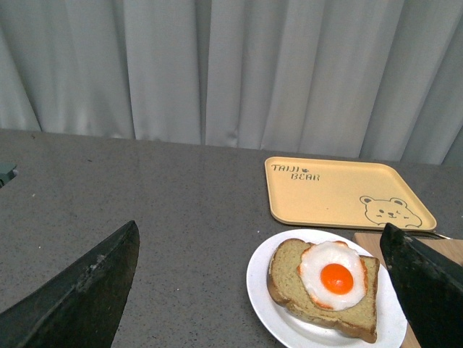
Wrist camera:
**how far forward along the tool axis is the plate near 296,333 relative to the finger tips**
Estimated 118 millimeters.

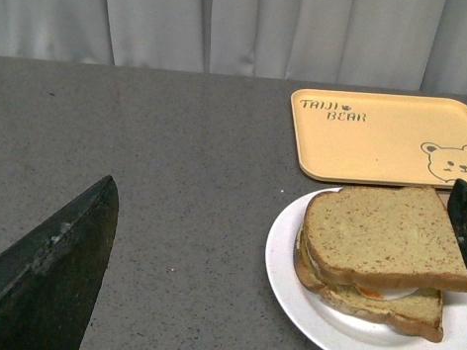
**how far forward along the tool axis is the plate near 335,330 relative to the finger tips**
Estimated 116 millimeters.

